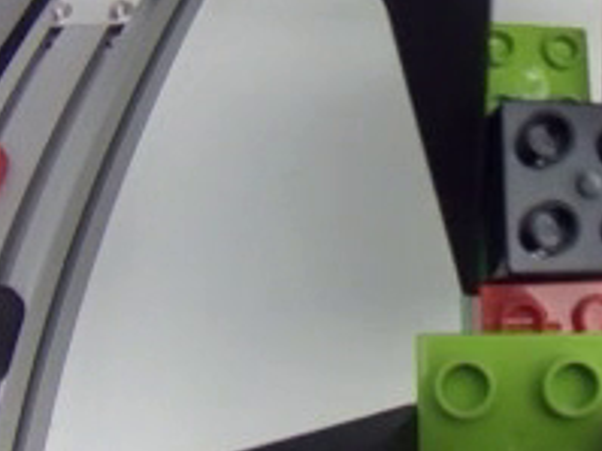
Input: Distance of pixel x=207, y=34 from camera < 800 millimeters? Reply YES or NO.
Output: YES
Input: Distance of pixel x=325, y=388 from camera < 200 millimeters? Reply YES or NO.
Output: NO
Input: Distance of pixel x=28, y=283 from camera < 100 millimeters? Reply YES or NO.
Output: NO
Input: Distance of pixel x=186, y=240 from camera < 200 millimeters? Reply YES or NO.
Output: NO
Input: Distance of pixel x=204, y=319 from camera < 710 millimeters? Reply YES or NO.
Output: YES
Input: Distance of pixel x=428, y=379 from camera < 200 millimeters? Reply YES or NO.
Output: YES
